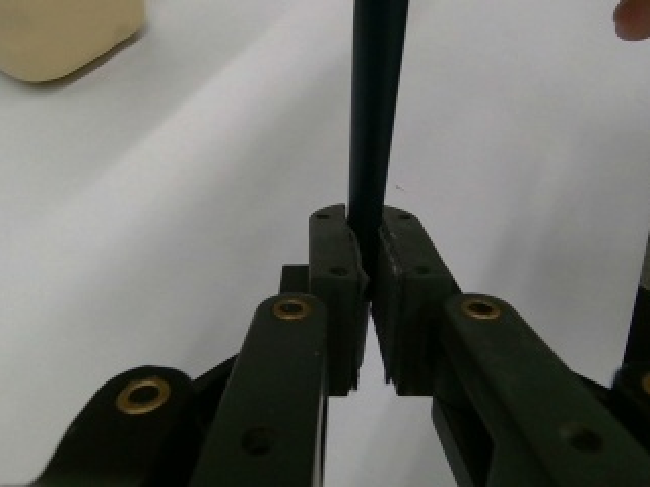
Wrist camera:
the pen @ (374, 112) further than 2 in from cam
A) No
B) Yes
B)
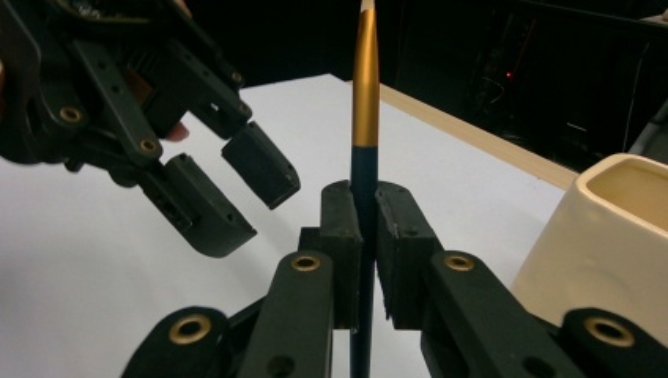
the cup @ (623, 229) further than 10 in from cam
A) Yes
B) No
B)
